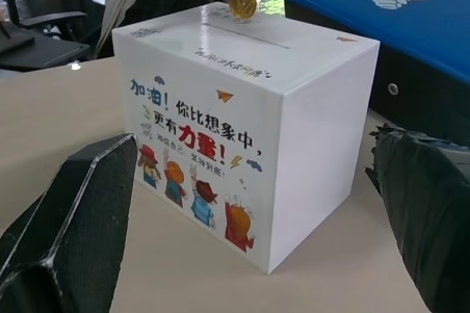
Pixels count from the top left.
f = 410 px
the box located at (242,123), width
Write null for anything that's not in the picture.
19.8cm

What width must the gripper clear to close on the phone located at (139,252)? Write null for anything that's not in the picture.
null

